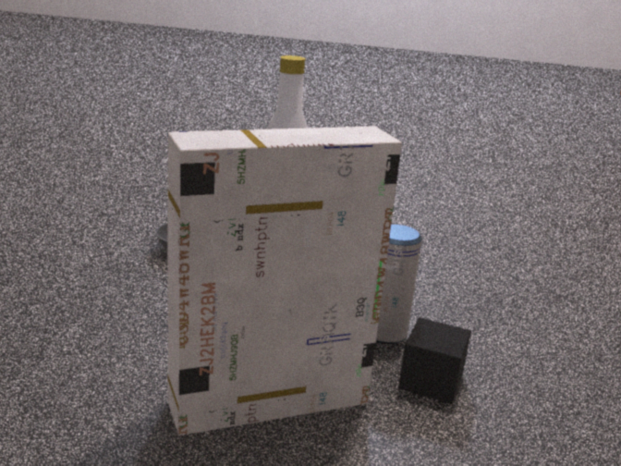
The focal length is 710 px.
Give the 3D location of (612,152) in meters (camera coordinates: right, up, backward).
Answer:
(0.727, 0.195, -1.738)

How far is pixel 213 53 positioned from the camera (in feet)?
8.685

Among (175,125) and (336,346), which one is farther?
(175,125)

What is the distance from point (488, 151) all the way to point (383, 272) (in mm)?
1073

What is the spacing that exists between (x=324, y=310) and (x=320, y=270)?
0.141 ft

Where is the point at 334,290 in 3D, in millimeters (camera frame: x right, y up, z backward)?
(22, -54, -659)

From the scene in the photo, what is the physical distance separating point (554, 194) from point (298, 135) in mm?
926

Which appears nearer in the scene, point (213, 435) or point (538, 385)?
point (213, 435)

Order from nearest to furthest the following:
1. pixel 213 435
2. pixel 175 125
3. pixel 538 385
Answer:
pixel 213 435 → pixel 538 385 → pixel 175 125

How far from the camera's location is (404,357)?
74.3cm

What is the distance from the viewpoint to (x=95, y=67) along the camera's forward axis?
2.244 metres

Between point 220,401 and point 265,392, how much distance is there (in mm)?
45

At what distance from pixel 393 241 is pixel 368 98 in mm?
1376

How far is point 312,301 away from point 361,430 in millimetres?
141

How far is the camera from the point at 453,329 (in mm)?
772

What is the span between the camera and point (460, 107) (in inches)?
81.75

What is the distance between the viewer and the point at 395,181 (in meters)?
0.636

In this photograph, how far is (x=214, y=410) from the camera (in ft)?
2.177

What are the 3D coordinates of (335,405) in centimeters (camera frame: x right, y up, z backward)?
(2.6, -17.3, -71.6)

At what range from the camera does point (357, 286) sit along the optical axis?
666 mm

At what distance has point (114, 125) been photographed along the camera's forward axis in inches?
64.15

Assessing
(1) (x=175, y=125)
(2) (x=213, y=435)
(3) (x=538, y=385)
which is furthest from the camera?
(1) (x=175, y=125)
